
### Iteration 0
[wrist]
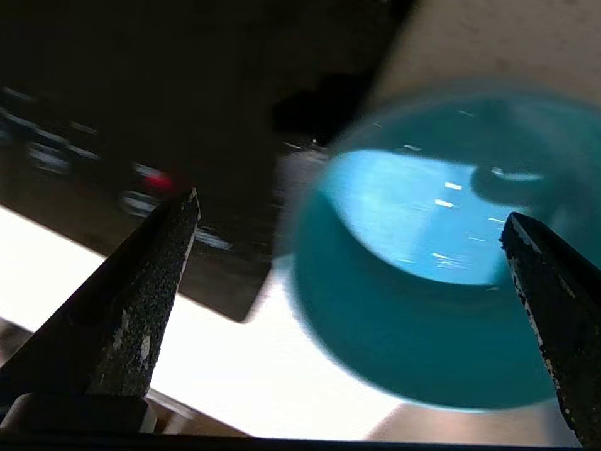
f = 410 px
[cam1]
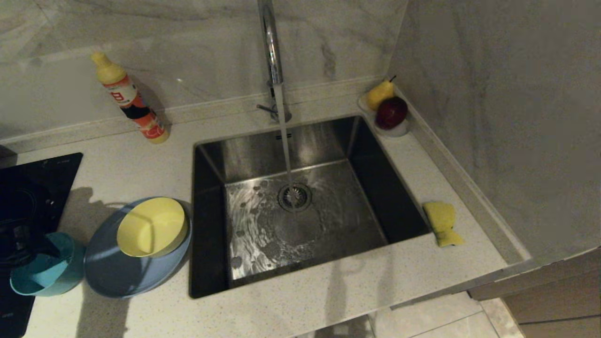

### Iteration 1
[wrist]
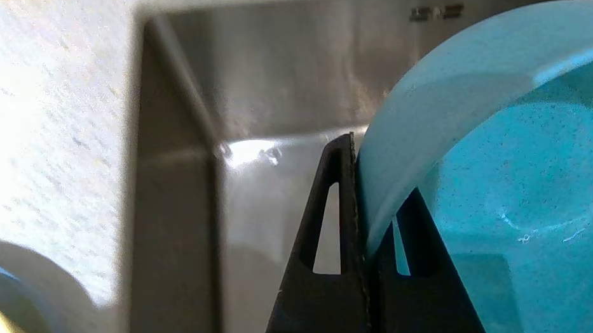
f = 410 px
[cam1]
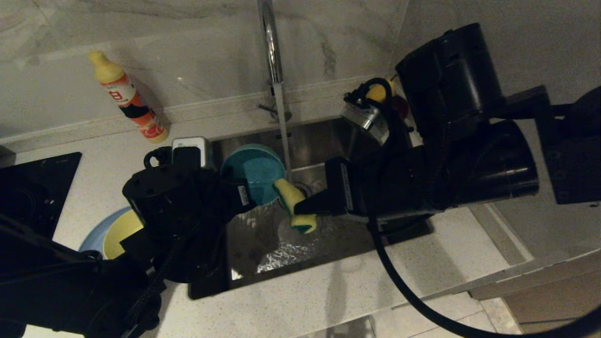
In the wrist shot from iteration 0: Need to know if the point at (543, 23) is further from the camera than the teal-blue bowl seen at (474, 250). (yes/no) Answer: no
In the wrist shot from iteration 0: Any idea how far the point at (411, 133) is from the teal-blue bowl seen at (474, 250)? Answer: 61 mm
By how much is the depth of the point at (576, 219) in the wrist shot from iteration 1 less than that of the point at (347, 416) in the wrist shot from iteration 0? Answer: 103 mm
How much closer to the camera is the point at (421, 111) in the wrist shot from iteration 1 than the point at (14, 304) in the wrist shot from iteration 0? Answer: 182 mm
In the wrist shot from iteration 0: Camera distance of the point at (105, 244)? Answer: 222 mm
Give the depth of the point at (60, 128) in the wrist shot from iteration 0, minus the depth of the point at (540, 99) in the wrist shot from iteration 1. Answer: 60 mm
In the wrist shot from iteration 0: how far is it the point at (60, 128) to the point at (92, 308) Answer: 149 mm
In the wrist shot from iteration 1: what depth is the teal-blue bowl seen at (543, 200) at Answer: 148 mm
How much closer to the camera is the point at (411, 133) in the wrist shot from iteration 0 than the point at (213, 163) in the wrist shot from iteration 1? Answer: 334 mm
